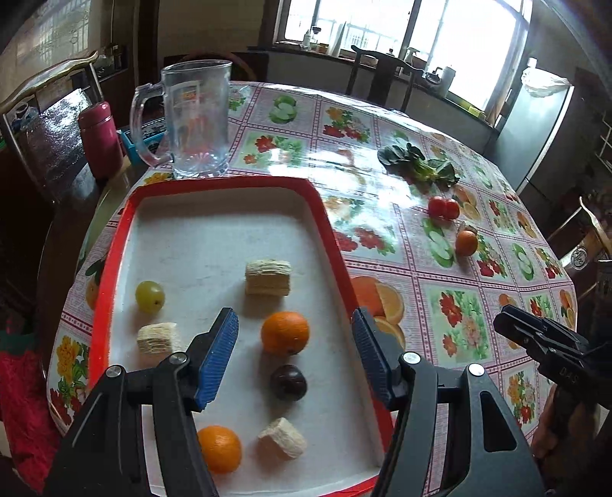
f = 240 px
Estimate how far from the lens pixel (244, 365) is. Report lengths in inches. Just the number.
6.3
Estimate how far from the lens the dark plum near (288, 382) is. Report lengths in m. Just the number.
0.137
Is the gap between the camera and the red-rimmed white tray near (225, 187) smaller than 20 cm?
No.
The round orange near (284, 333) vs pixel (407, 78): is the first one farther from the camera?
No.
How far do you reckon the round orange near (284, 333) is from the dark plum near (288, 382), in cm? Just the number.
3.4
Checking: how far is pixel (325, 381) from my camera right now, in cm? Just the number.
16.0
